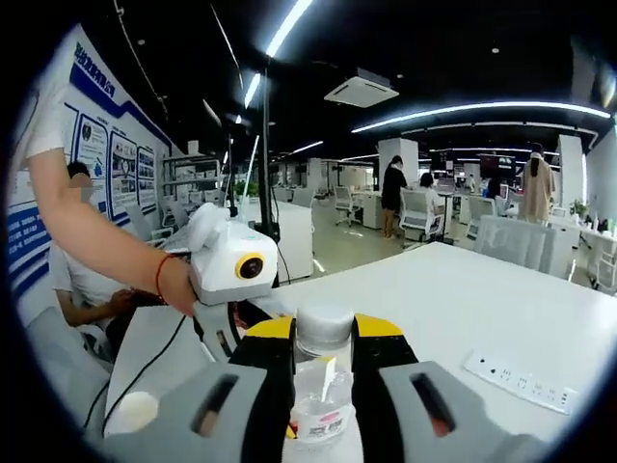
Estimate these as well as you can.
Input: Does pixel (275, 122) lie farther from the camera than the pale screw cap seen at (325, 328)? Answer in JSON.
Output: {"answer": true}
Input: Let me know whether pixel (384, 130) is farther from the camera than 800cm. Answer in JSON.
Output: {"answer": false}
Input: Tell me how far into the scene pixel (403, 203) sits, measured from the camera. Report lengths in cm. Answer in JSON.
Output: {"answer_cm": 285}
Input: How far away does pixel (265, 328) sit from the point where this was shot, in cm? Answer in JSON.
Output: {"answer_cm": 9}
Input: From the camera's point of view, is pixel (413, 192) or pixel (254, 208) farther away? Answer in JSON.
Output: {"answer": "pixel (413, 192)"}
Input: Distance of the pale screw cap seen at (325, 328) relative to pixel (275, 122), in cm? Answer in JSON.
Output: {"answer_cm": 550}
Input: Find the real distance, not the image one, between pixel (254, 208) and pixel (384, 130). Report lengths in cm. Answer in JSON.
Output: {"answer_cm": 465}
